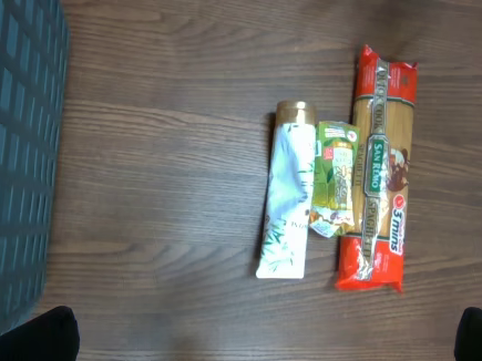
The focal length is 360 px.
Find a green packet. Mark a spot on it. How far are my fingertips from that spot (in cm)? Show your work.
Where the fingertips would meet: pixel (257, 327), depth ≈ 9.5 cm
Green packet: pixel (331, 222), depth ≈ 42.8 cm
Ahead = object depth - fingertip depth = 42.8 - 9.5 = 33.3 cm
Right of the fingertips ≈ 8.5 cm
Down from the fingertips ≈ -0.8 cm
Straight-line distance = √(ahead² + right² + down²) = √(33.3² + 8.5² + (-0.8)²) = 34.4 cm
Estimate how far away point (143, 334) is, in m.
0.413
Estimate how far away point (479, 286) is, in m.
0.512
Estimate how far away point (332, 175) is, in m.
0.428
